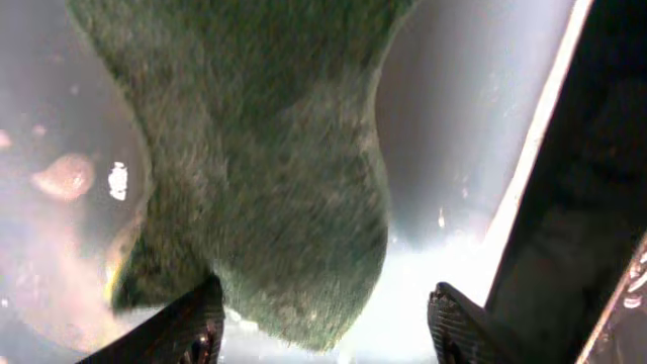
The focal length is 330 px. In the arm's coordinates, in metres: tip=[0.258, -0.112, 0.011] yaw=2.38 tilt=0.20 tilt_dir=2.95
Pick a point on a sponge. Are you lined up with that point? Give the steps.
Sponge: pixel (262, 152)
Going straight down, the gripper lands at: (316, 270)
Gap right in the image ≈ -0.015 m
Gap up in the image ≈ 0.044 m
Image right, in the arm's axes = (cos(yaw), sin(yaw)) = (cos(2.38), sin(2.38)) = (-0.724, 0.690)
Image up, in the arm's axes = (-sin(yaw), cos(yaw)) = (-0.690, -0.724)
Move = gap right × image right + gap up × image up = -0.015 × (-0.724, 0.690) + 0.044 × (-0.690, -0.724) = (-0.019, -0.042) m
Goal = tip + move = (0.258, -0.112) + (-0.019, -0.042) = (0.239, -0.154) m
Length of the move = √((-0.019)² + (-0.042)²) = 0.046 m
Lined up (within 0.02 m)? 0.046 ≥ 0.02, so no
